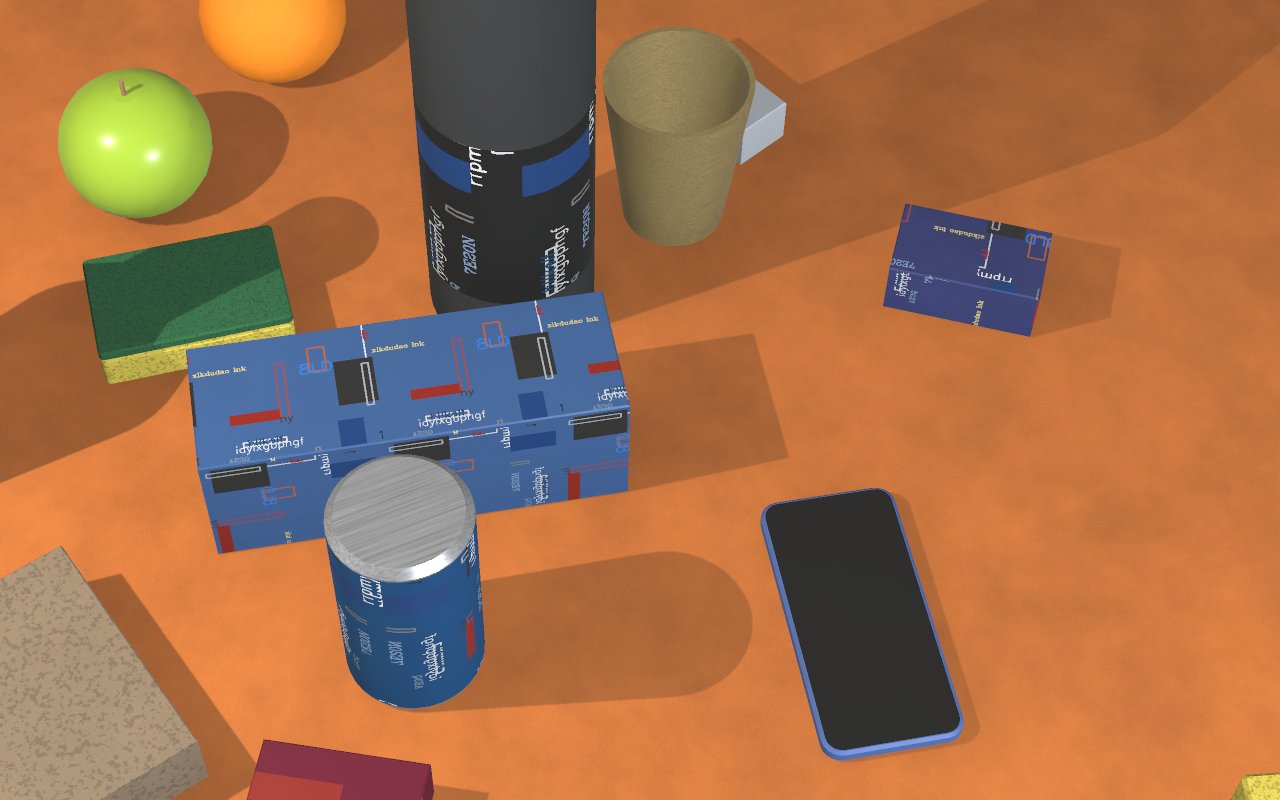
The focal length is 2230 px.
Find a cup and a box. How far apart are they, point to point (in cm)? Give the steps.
Cup: at (676, 98), depth: about 120.8 cm
Box: at (967, 270), depth: about 116.9 cm
Gap in the image plane: about 18.0 cm
Depth gap = 120.8 - 116.9 = 3.9 cm
Distance = sqrt(gap in the image plane^2 + depth gap^2) = sqrt(18.0^2 + 3.9^2) = 18.4 cm
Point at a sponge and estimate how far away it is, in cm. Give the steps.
Pixel: (185, 300)
Edges: (93, 323), (284, 285)
Apparent span = sqrt((284 - 93)^2 + (323 - 285)^2) = 195 px
Actual span: about 9.9 cm
Depth = focal length * actual span / apparent span = 2230 * 9.9 / 195 = 113.2 cm
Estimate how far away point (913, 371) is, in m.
1.17
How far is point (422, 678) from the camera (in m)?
1.02
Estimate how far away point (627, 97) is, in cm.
119.1
